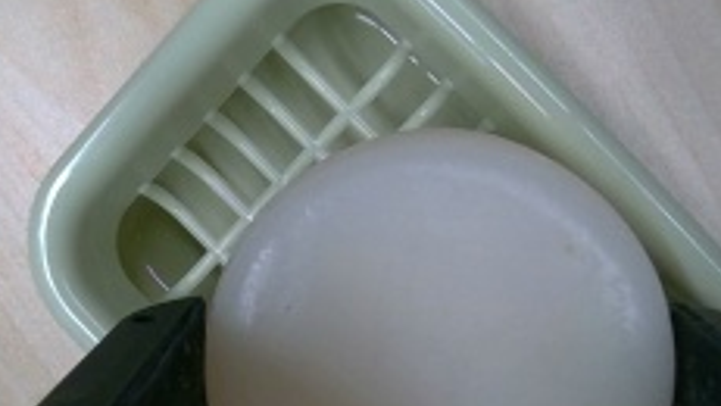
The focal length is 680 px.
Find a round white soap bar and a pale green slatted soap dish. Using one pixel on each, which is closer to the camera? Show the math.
Round white soap bar: at (441, 335), depth ≈ 7.4 cm
Pale green slatted soap dish: at (335, 48), depth ≈ 12.0 cm
Depths: 7.4 < 12.0
Closer to the camera: round white soap bar
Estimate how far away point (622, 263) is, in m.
0.074
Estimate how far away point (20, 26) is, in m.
0.142
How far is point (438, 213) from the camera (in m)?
0.074
